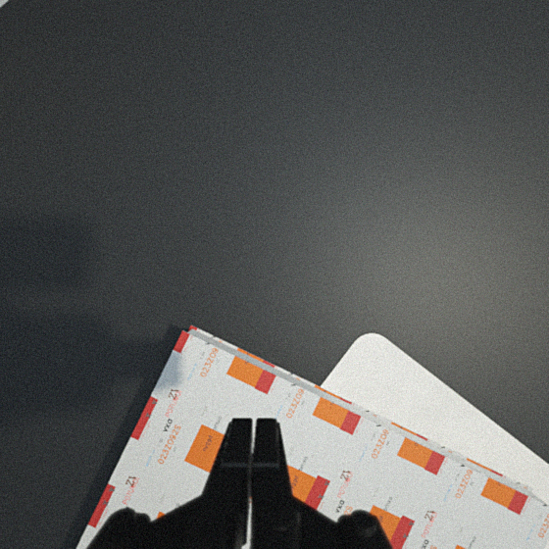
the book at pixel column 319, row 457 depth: 18.7 cm
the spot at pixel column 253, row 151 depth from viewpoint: 20.8 cm
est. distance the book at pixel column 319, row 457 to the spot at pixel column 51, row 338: 17.2 cm
